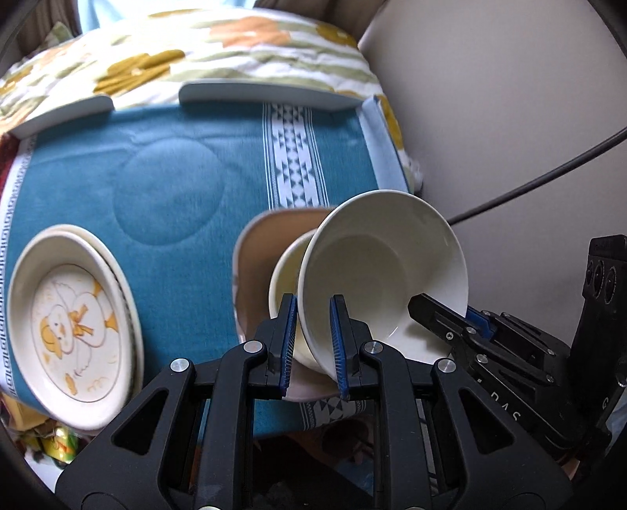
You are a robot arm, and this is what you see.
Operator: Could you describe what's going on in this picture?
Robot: Black gripper jaws reach toward a group of bowls resting on a blue cloth with patterned white bands. A pair of stacked pale dishes, the top one decorated with a cartoon animal, sits to the left. Behind the cloth is a floral fabric in white, orange, yellow and green, with a plain grey surface on the right.
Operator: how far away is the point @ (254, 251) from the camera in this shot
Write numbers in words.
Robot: Seventeen centimetres.
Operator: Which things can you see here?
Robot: I can see a black gripper, several bowls, stacked dishes with a cartoon print, a blue cloth, floral fabric and a dark cable.
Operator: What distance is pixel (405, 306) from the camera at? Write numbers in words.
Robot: Sixteen centimetres.
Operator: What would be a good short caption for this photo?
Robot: Robot gripper reaching for stacked bowls
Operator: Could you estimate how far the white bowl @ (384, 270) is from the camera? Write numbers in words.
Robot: Sixteen centimetres.
